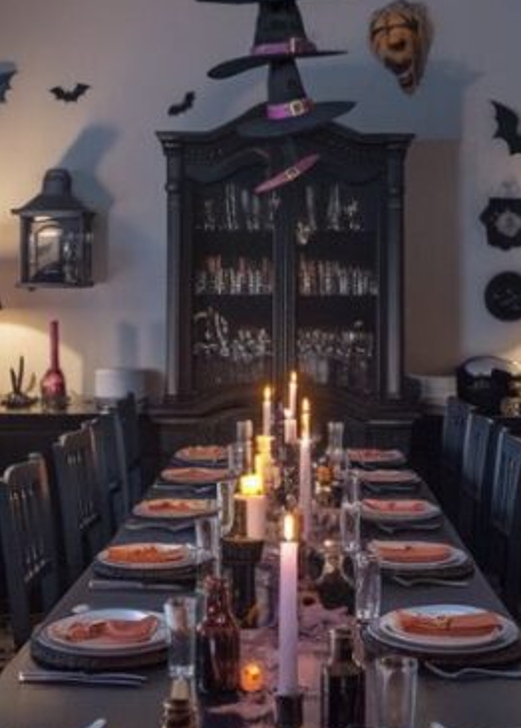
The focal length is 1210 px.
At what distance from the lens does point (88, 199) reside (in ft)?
18.6

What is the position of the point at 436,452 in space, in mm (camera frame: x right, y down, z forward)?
(769, 385, 5285)

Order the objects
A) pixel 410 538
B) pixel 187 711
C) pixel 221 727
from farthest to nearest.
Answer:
1. pixel 410 538
2. pixel 221 727
3. pixel 187 711

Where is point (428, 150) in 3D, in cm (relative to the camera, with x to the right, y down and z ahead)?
(79, -100, 560)

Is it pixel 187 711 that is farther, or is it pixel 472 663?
pixel 472 663

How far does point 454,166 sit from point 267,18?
259cm

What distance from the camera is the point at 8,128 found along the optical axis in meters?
5.65

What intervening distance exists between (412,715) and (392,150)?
12.4ft

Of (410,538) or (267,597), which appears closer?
(267,597)

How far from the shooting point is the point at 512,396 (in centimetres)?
526

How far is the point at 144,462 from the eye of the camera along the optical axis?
5.31 meters

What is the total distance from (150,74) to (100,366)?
1.40 m

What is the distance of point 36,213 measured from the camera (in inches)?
213

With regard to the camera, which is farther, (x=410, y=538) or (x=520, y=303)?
(x=520, y=303)

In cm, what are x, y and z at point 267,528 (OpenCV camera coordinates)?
(2, 41, 308)

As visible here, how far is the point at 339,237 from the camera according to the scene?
5354 mm

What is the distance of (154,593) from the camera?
2553 millimetres

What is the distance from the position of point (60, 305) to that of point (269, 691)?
13.0 ft

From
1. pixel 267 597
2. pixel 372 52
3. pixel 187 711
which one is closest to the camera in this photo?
pixel 187 711

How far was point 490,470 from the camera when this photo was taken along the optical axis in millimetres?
3816

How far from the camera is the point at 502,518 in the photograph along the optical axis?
3568mm

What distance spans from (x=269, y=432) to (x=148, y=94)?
2261 mm

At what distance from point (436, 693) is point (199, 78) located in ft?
13.7
